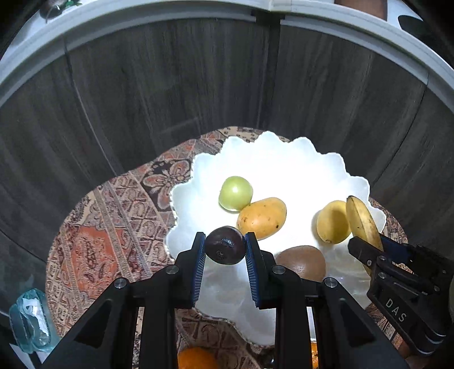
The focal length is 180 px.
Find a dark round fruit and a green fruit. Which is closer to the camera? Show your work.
Dark round fruit: pixel (224, 245), depth: about 10.3 cm
Green fruit: pixel (235, 195), depth: about 21.8 cm
Depths: 10.3 < 21.8
Closer to the camera: dark round fruit
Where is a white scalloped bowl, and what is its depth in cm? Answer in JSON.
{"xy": [306, 178], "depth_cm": 25.9}
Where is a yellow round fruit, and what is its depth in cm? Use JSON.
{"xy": [333, 227], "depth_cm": 18.4}
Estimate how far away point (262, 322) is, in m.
0.130
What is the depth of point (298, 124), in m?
0.400
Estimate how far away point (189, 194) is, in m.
0.208
